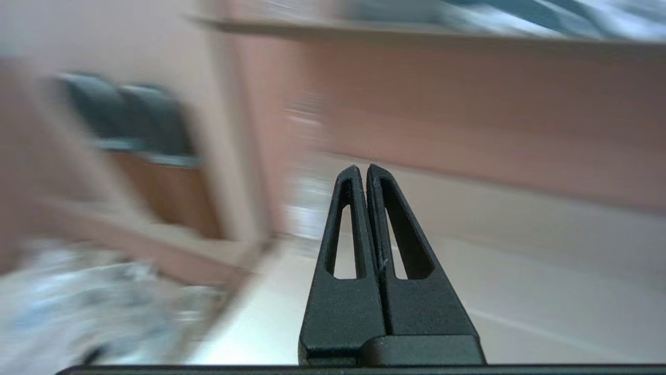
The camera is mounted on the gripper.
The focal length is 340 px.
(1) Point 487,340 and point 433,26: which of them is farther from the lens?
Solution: point 487,340
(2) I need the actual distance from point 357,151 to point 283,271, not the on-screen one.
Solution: 20.3 cm
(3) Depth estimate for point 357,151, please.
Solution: 47.7 cm
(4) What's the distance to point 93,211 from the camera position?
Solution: 86.8 cm
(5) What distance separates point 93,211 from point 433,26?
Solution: 93.8 cm
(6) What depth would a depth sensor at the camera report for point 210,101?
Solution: 50.2 cm
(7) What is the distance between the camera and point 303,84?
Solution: 45.1 cm
